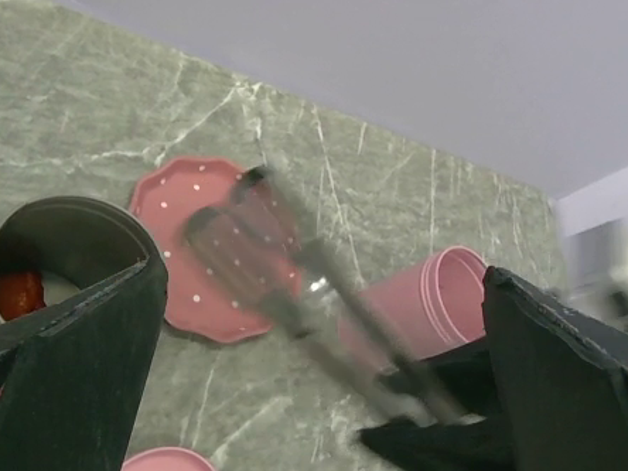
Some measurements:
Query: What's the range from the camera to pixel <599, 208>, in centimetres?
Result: That's 103.7 cm.
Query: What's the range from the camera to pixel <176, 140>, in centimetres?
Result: That's 60.4 cm.
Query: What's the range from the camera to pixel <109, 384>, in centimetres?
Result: That's 11.9 cm.
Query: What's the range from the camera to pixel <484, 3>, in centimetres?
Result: That's 62.9 cm.
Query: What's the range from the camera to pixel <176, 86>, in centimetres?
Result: That's 63.1 cm.
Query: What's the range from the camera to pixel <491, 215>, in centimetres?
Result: That's 92.7 cm.
